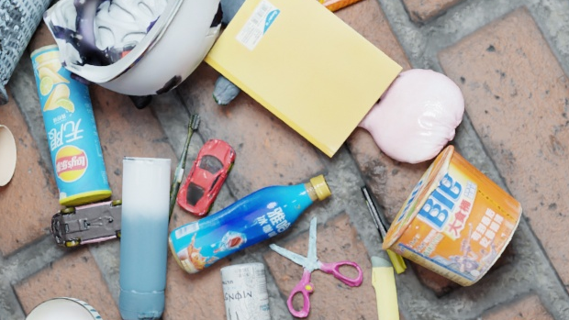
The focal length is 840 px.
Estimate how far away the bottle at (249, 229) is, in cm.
110.0
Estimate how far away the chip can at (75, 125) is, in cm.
114.8
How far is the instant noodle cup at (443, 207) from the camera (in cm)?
101.4
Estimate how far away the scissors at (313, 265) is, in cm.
110.7
